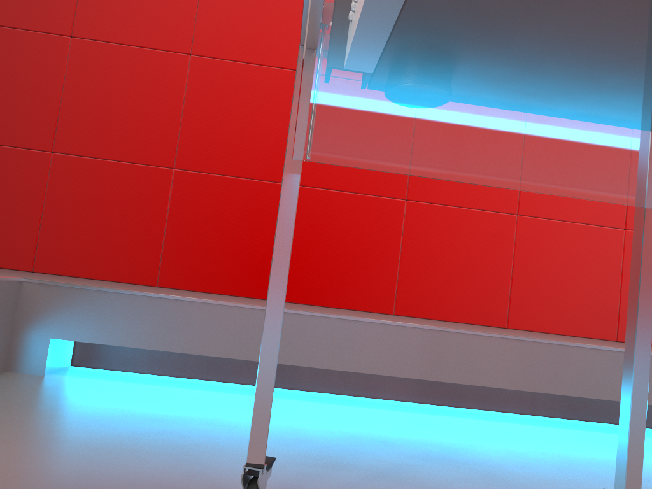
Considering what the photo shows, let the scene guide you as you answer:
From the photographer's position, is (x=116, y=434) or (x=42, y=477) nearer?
(x=42, y=477)

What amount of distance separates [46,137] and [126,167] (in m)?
0.35

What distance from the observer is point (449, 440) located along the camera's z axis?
1.33 metres

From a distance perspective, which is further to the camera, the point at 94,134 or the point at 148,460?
the point at 94,134

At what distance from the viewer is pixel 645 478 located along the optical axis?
120 centimetres

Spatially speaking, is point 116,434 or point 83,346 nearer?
point 116,434

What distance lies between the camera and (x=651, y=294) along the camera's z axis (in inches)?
31.9

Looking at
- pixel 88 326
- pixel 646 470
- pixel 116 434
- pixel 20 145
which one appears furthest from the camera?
pixel 20 145

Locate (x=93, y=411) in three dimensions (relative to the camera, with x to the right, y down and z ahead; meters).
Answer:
(-0.50, 0.36, 1.21)

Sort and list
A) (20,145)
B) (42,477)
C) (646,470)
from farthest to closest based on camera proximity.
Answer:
(20,145), (646,470), (42,477)

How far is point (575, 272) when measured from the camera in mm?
2491

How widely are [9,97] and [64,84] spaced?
0.23 meters

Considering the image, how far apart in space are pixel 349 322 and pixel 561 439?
641 millimetres

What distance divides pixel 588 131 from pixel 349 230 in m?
1.94

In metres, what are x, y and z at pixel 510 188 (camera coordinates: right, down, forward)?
(0.24, -0.07, 0.75)

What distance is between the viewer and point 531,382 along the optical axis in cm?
162

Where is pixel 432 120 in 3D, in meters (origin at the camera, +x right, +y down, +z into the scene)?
(0.10, -0.11, 0.51)

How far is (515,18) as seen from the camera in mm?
317

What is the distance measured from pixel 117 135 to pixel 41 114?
0.32 meters

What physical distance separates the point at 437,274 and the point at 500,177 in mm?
1777

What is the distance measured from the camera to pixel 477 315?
244cm

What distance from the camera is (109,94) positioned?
238cm

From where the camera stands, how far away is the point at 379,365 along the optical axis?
1588 mm
